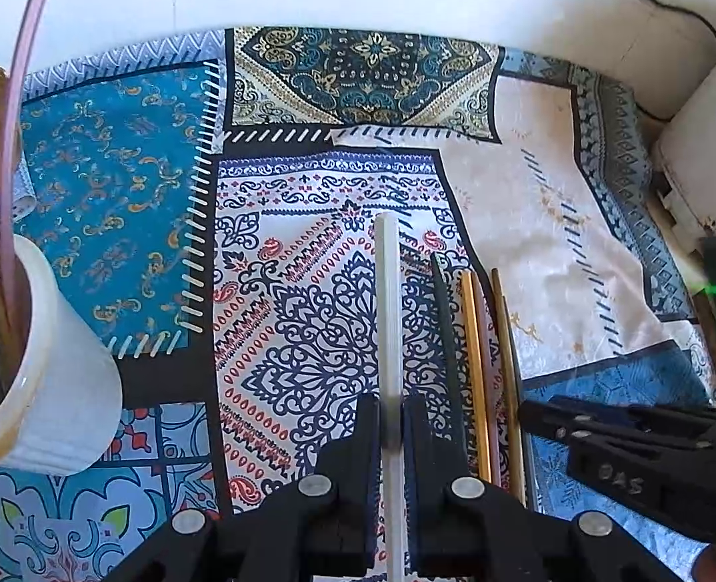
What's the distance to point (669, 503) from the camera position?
~9.7 centimeters.
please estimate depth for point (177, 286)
~22.2 centimeters.
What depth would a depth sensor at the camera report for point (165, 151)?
~27.0 centimeters.
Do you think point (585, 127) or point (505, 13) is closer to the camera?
Point (505, 13).
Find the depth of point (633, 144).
~33.5 centimeters.
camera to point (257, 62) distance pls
~29.2 centimeters.
